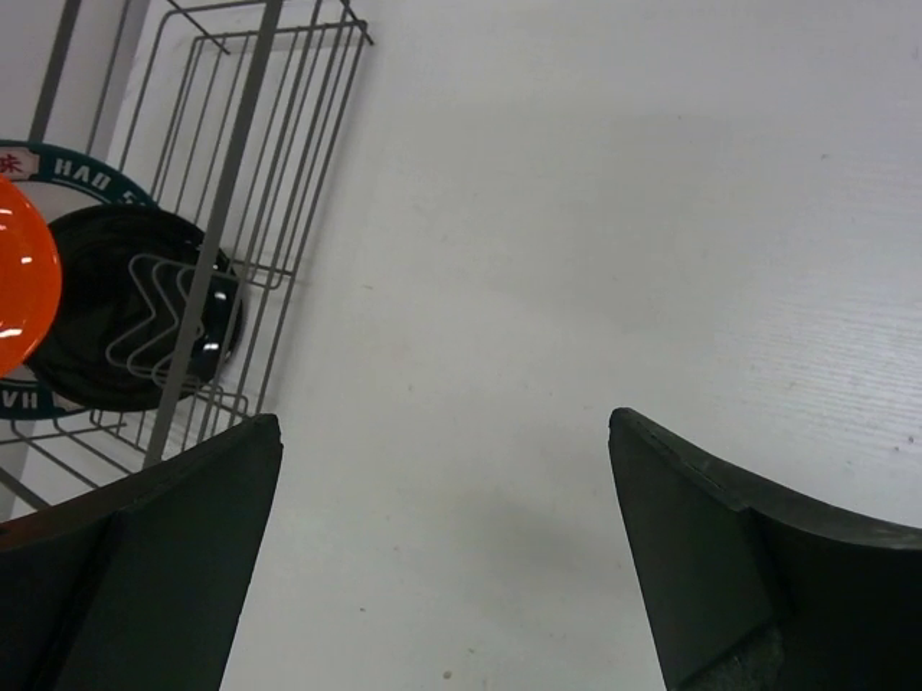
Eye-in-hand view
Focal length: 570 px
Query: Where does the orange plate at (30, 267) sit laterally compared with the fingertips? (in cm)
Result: 25.3cm left.
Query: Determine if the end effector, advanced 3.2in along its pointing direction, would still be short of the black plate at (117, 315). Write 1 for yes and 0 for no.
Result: 1
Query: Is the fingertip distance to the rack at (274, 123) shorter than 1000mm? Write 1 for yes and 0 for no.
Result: 1
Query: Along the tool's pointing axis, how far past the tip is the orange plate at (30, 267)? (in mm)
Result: Close to 175mm.
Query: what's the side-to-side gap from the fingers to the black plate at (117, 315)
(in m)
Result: Maybe 0.234m left.
